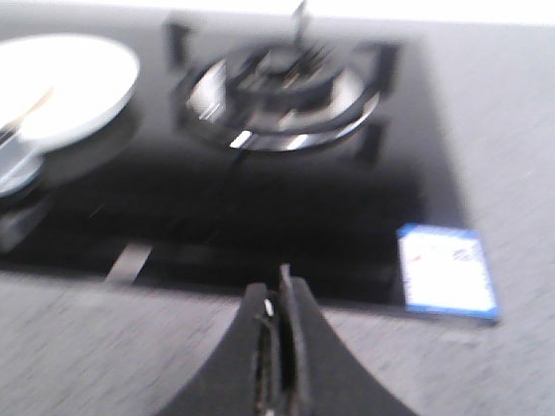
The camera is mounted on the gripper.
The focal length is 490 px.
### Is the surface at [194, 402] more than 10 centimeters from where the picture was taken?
no

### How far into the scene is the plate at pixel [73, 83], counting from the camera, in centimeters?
47.1 centimeters

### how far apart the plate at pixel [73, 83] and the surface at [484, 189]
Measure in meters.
0.383 meters

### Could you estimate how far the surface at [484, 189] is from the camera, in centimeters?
36.5 centimeters

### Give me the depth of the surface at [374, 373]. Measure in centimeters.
24.5 centimeters

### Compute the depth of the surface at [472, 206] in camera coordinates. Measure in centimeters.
34.8 centimeters

